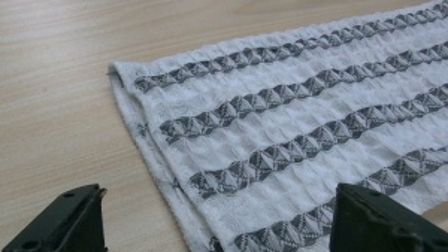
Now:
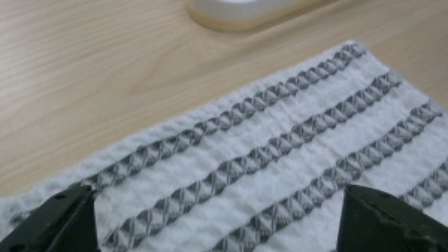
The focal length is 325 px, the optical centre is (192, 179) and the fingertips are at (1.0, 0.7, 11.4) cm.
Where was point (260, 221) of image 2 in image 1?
[355, 119]
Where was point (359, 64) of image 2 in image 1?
out of view
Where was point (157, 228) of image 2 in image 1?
[261, 109]
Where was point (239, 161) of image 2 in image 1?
[337, 72]
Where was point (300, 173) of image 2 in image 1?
[393, 93]
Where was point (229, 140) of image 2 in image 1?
[327, 57]
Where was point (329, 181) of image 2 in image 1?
[420, 104]
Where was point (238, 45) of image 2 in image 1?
out of view
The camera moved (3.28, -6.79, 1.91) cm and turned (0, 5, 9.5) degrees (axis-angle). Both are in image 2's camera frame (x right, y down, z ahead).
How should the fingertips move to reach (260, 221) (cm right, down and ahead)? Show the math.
In image 1: (355, 119)
Lens distortion: small
Without the rotation = (355, 119) rotated by (0, -5, -9.5) degrees = (310, 98)
Parallax in y = 98 − 221 = -123 px
Pixels from centre = 98 − 179 = -81 px
Depth = (focal length × move down − pixels from centre × move ahead) / parallax = (325 × (-6.79) − (-81) × 1.91) / (-123) = (-2206.75 − (-154.71)) / (-123) = -2052.04 / (-123) = 16.7 cm
Right of the camera = (x − centre x) × depth / focal length = (260 − 192) × 16.7 / 325 = 3.5 cm
Down from the camera = (y − centre y) × depth / focal length = (221 − 179) × 16.7 / 325 = 2.2 cm
Offset = (right, down, depth) − fingertips = (3.5, 2.2, 16.7) − (1.0, 0.7, 11.4) = (2.5, 1.5, 5.3) cm
If I closed now, would that point be between the fingertips? no
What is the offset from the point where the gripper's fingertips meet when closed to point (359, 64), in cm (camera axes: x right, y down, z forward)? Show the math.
In image 1: out of view, so can't triangulate
Depth by eye ≈ 24.4 cm
Right of the camera = (x − centre x) × depth / focal length = (359 − 192) × 24.4 / 325 = 12.5 cm
Down from the camera = (y − centre y) × depth / focal length = (64 − 179) × 24.4 / 325 = -8.6 cm
Offset = (right, down, depth) − fingertips = (12.5, -8.6, 24.4) − (1.0, 0.7, 11.4) = (11.5, -9.3, 13.0) cm
If I closed now, would that point be between the fingertips? no
